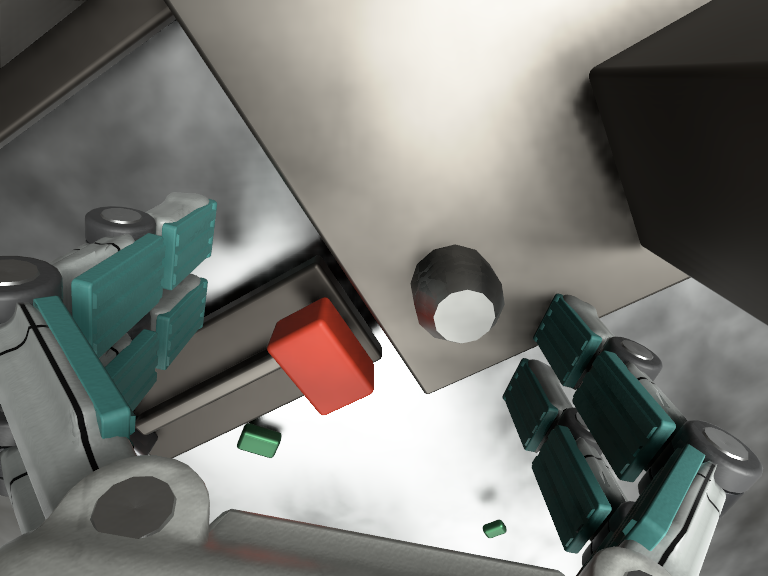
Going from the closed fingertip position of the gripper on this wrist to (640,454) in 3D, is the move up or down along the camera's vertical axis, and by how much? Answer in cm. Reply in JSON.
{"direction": "down", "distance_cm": 2.9}

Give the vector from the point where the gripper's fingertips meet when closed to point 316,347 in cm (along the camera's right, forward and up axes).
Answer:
(-1.9, -1.1, -1.0)

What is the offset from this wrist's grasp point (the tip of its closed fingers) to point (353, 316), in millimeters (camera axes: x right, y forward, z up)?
(-9, 19, -2)

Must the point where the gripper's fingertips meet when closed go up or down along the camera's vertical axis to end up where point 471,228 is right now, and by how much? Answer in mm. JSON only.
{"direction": "up", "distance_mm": 28}

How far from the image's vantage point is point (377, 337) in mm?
191

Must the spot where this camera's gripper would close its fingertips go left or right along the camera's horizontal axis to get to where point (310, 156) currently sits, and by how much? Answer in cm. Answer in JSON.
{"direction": "left", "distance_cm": 1.9}

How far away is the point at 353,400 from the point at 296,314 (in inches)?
1.39

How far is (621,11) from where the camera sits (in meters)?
0.112

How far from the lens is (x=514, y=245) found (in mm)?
140

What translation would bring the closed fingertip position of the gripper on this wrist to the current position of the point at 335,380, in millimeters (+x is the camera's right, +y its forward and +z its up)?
(-13, -5, -22)

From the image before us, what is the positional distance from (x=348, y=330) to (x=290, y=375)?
25 mm

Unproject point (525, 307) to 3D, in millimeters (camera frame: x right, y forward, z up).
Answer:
(50, 151, -7)

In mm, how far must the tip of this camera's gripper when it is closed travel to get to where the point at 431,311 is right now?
28

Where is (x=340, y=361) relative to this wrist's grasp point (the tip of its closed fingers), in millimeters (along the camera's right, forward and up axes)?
(-11, -9, -15)

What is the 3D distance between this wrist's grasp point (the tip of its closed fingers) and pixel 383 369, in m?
0.058

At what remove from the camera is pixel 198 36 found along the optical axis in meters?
0.113

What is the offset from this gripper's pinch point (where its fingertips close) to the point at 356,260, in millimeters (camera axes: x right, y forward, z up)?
(-6, -7, 18)

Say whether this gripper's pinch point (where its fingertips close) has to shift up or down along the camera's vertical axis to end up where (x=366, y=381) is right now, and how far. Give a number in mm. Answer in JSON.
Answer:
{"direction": "down", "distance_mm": 23}

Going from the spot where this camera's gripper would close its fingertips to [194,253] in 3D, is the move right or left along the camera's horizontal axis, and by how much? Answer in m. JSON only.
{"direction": "left", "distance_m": 0.053}
